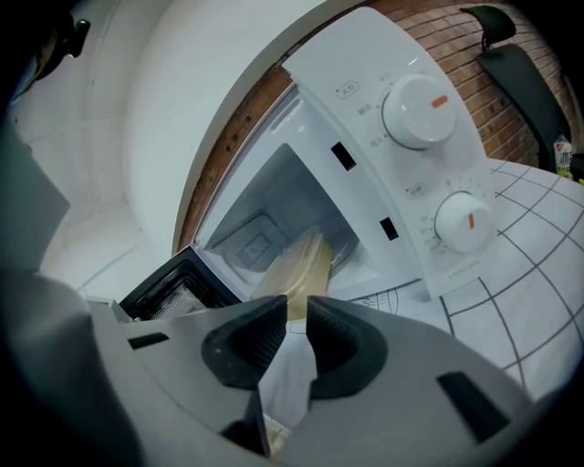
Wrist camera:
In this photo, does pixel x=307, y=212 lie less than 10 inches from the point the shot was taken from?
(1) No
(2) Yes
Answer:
(1) No
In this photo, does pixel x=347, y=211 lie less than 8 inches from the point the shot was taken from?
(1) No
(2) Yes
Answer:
(2) Yes
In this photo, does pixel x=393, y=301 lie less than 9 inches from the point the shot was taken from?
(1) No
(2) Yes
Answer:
(2) Yes
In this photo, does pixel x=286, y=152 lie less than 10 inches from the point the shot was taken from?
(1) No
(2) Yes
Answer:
(2) Yes
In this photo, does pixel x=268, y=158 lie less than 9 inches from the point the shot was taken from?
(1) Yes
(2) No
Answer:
(1) Yes
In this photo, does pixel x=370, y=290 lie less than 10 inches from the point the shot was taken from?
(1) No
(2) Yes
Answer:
(2) Yes
